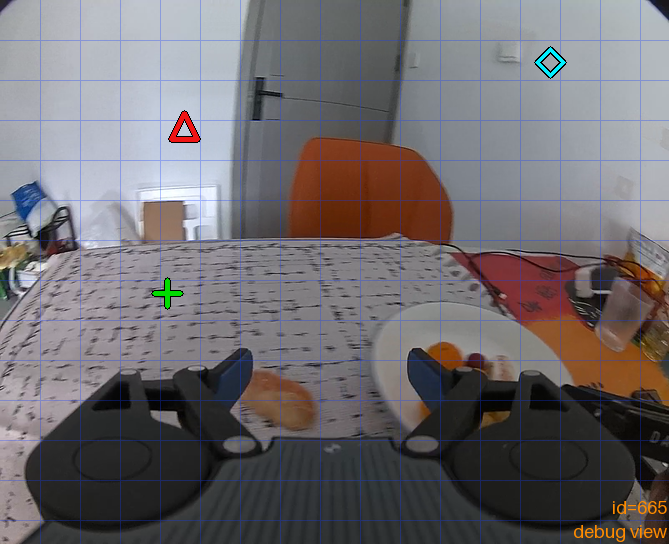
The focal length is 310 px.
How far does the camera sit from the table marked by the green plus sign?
approx. 33.7 centimeters
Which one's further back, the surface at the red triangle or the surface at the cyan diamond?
the surface at the red triangle
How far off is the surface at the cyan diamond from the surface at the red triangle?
approx. 162.2 centimeters
